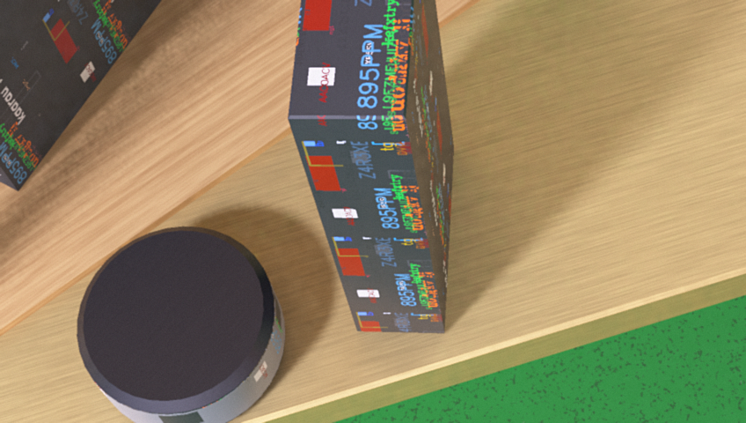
<question>What's the z-distance of the spot at pixel (x=564, y=382) from the camera? (in cm) Return JSON.</question>
<answer>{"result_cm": 148.6}</answer>
<question>distance from camera to the can at (x=181, y=328)? (in cm) Return JSON.</question>
<answer>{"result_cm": 59.0}</answer>
<question>Which has more distance from the camera: the box at (x=378, y=153) or the spot at pixel (x=600, y=345)? Return JSON.</question>
<answer>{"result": "spot at pixel (x=600, y=345)"}</answer>
